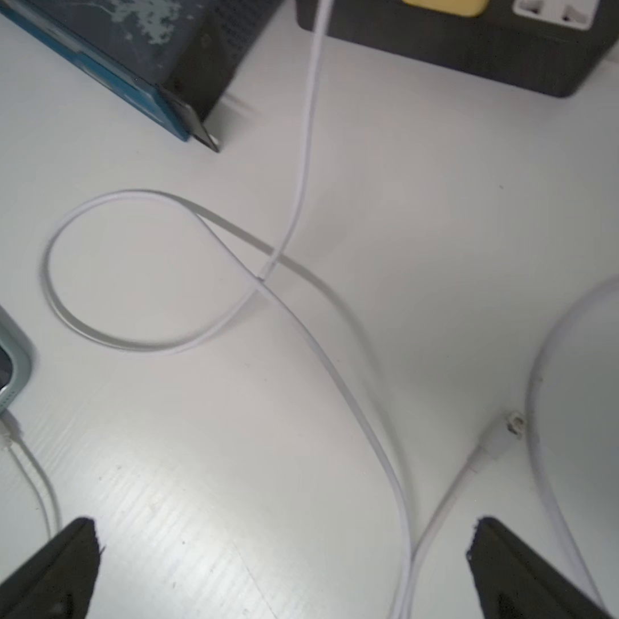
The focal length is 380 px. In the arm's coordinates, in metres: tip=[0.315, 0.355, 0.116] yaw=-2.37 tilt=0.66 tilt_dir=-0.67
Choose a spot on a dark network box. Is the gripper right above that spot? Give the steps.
Dark network box: pixel (160, 39)
Where the gripper would land: (304, 466)
Gap right in the picture ≈ -0.066 m
Gap up in the picture ≈ 0.188 m
Picture right, in the arm's axes = (cos(yaw), sin(yaw)) = (cos(-2.37), sin(-2.37)) = (-0.717, -0.697)
Picture up, in the arm's axes = (-sin(yaw), cos(yaw)) = (0.697, -0.717)
Move = gap right × picture right + gap up × picture up = -0.066 × (-0.717, -0.697) + 0.188 × (0.697, -0.717) = (0.178, -0.089) m
Goal = tip + move = (0.315, 0.355) + (0.178, -0.089) = (0.493, 0.266) m
Distance to move = √(0.178² + (-0.089)²) = 0.199 m
Lined up (within 0.02 m)? 0.199 ≥ 0.02, so no
